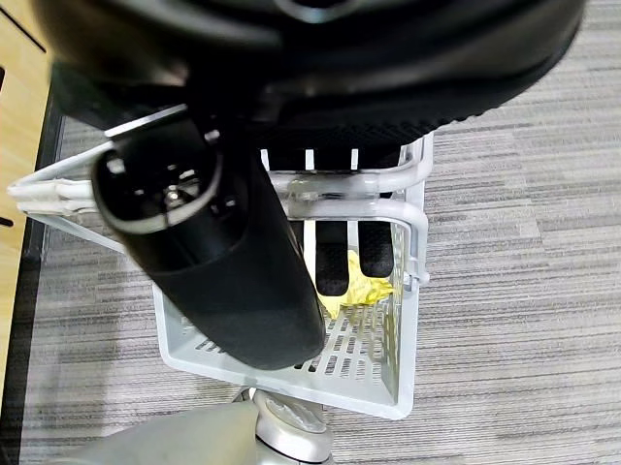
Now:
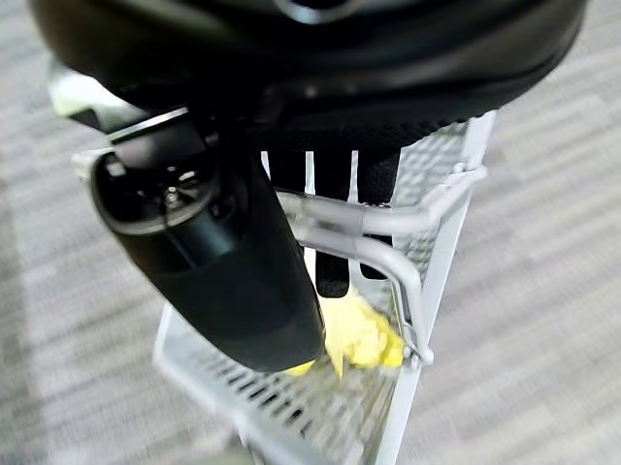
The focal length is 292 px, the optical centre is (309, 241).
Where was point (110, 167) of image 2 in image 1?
on the gripper
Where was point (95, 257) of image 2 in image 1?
hidden
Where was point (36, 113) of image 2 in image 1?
hidden
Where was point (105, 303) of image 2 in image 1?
hidden
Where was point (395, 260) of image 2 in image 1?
moved
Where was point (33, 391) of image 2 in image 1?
[119, 262]
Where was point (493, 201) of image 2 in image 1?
[603, 226]
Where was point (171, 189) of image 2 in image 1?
on the gripper
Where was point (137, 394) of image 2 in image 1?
hidden
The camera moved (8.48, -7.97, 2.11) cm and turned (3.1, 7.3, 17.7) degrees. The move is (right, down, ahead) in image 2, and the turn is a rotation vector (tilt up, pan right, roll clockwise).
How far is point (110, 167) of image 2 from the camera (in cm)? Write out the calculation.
Same point in image 1: it moves with the camera, so can't triangulate
Estimated depth ≈ 5.8 cm
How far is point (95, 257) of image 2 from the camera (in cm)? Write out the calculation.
Same point in image 1: hidden, so can't triangulate
Estimated depth ≈ 66.7 cm
